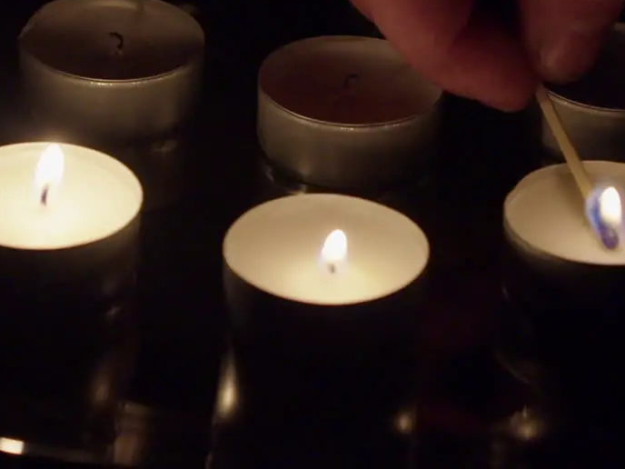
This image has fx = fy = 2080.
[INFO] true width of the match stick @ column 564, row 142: 0.1 inches
